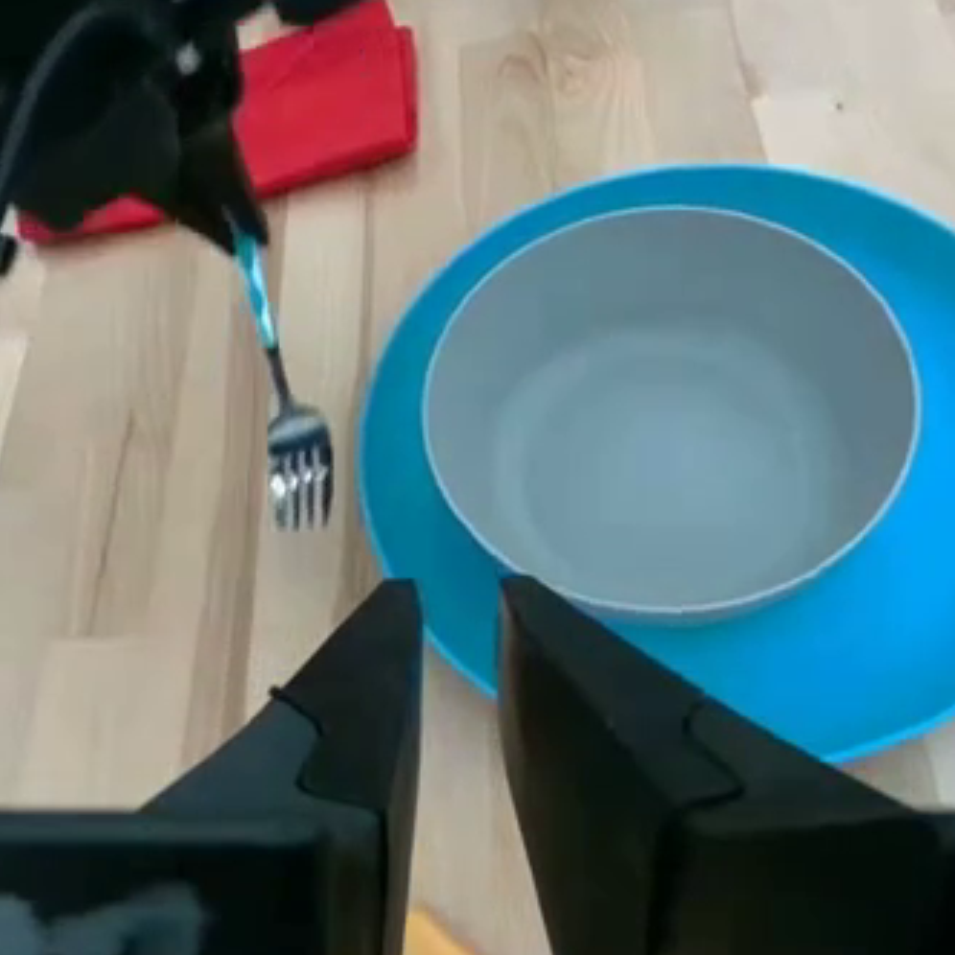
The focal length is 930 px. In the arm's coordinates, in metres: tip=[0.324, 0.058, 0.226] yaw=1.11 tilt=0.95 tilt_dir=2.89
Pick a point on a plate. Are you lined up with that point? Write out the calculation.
Plate: at (867, 657)
Going straight down, the gripper lands at: (595, 883)
Gap right in the picture ≈ 0.095 m
Gap up in the picture ≈ 0.063 m
Picture right, in the arm's axes = (cos(yaw), sin(yaw)) = (cos(1.11), sin(1.11)) = (0.445, 0.896)
Picture up, in the arm's axes = (-sin(yaw), cos(yaw)) = (-0.896, 0.445)
Move = gap right × picture right + gap up × picture up = 0.095 × (0.445, 0.896) + 0.063 × (-0.896, 0.445) = (-0.014, 0.113) m
Goal = tip + move = (0.324, 0.058) + (-0.014, 0.113) = (0.310, 0.171) m
Distance to move = √((-0.014)² + 0.113²) = 0.114 m
Lined up (within 0.02 m)? 0.114 ≥ 0.02, so no
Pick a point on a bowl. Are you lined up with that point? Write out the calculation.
Bowl: at (677, 395)
Going straight down, the gripper lands at: (595, 883)
Gap right in the picture ≈ 0.053 m
Gap up in the picture ≈ 0.174 m
Picture right, in the arm's axes = (cos(yaw), sin(yaw)) = (cos(1.11), sin(1.11)) = (0.445, 0.896)
Picture up, in the arm's axes = (-sin(yaw), cos(yaw)) = (-0.896, 0.445)
Move = gap right × picture right + gap up × picture up = 0.053 × (0.445, 0.896) + 0.174 × (-0.896, 0.445) = (-0.132, 0.125) m
Goal = tip + move = (0.324, 0.058) + (-0.132, 0.125) = (0.192, 0.183) m
Distance to move = √((-0.132)² + 0.125²) = 0.182 m
Lined up (within 0.02 m)? 0.182 ≥ 0.02, so no
